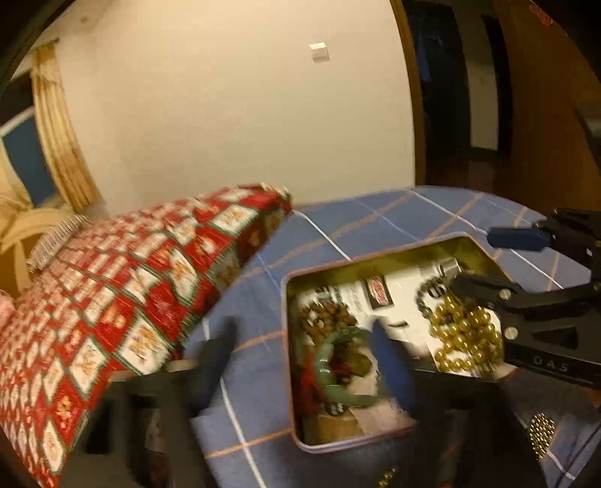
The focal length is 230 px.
> i need the depth for the surface at (310, 290)
I need it in m. Use a full sentence.
Measured from the camera, the surface at (310, 290) is 0.229 meters away.
> What's the depth to the surface at (376, 176)? I need it in m. Use a full sentence.
The depth of the surface at (376, 176) is 1.271 meters.
> The surface at (118, 341) is how far from the camera? I need it in m. Use a full sentence.
The surface at (118, 341) sits 0.234 meters from the camera.
> Which is at a greater distance from the camera, the surface at (335, 182) or the surface at (307, 59)? Use a full sentence.
Of the surface at (335, 182) and the surface at (307, 59), the more remote from the camera is the surface at (335, 182).
> In this picture, how far from the camera is the surface at (228, 206)? I need it in m. Use a full sentence.
From the look of it, the surface at (228, 206) is 0.487 meters from the camera.
